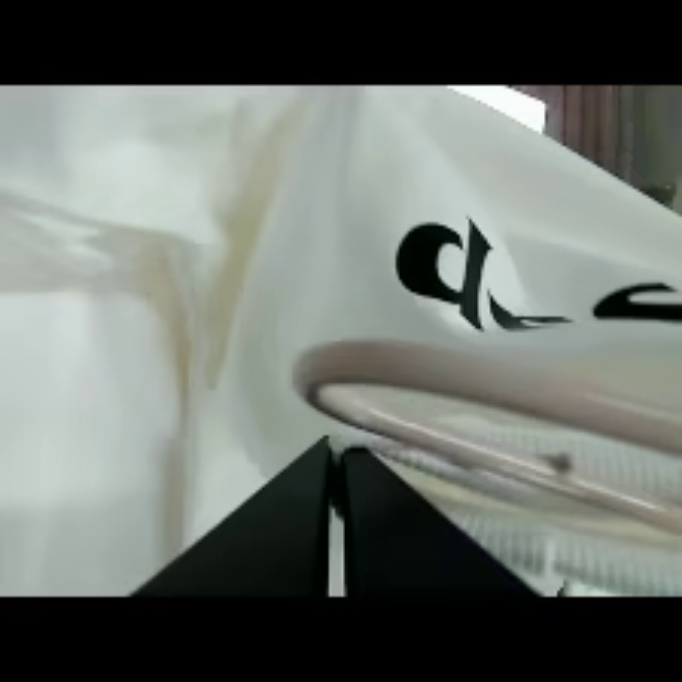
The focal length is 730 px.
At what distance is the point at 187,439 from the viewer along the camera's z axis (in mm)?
290

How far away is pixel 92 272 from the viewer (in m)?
0.260

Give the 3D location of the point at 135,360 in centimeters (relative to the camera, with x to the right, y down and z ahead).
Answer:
(-6.8, 0.3, 27.4)

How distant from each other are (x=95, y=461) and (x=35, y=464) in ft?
0.073

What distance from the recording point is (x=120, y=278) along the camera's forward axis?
0.874 ft

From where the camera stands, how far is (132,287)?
10.62 inches

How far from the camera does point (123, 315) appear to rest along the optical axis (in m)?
0.269

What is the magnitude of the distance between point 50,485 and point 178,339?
0.232 ft

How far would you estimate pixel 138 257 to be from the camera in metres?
0.270

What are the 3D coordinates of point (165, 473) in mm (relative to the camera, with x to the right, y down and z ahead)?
(-60, 48, 288)

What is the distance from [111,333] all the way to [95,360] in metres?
0.011

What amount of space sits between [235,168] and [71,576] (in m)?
0.167

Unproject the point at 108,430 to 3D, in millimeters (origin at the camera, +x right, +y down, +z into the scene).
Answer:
(-78, 29, 273)

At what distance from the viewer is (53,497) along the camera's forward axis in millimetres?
265

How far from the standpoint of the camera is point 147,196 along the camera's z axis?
0.268m

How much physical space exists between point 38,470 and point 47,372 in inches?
1.39

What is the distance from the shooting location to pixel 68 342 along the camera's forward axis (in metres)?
0.258
